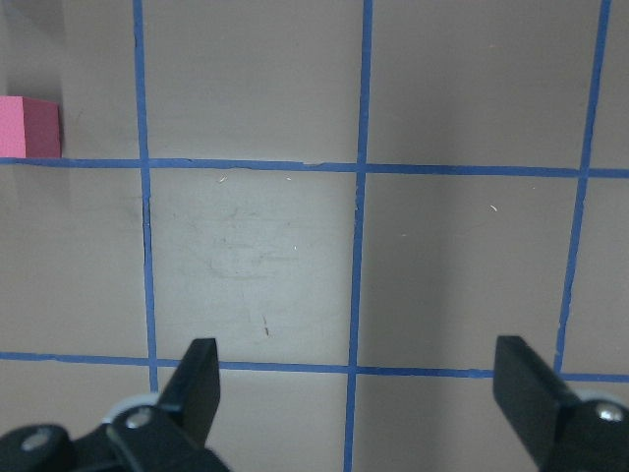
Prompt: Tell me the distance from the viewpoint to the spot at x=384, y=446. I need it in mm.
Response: approximately 564mm

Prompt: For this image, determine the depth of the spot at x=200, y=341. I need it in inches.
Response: approximately 5.5in

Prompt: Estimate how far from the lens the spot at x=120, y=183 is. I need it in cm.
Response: approximately 51.3cm

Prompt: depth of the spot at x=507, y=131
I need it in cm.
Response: approximately 49.0cm

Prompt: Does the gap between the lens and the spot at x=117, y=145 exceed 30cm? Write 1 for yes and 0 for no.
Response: 1

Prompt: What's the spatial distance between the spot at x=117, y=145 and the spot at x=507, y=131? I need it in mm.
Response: approximately 423mm

